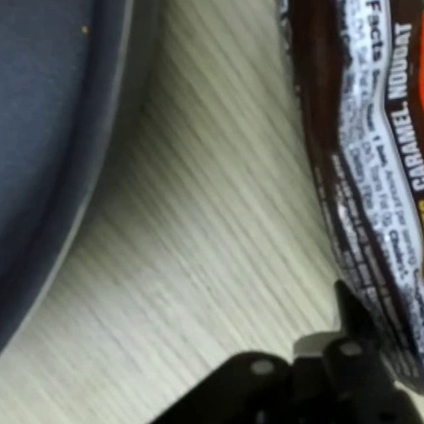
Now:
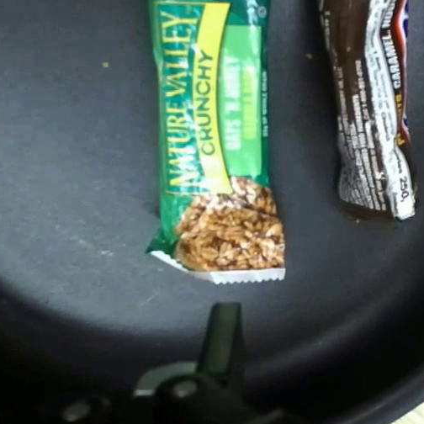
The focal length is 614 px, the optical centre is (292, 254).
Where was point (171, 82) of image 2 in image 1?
out of view
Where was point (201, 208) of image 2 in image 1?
out of view
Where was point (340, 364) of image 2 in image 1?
out of view
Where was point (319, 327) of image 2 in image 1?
out of view
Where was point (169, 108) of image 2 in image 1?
out of view
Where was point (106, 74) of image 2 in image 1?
out of view
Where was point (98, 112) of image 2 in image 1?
out of view
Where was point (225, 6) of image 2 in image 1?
out of view
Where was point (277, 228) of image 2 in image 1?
out of view
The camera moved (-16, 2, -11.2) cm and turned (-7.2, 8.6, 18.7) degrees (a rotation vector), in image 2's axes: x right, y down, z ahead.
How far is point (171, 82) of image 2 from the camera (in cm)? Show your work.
Same point in image 1: out of view, so can't triangulate
Depth by eye ≈ 21.3 cm
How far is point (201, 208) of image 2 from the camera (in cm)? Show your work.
Same point in image 1: out of view, so can't triangulate
Depth by eye ≈ 23.1 cm
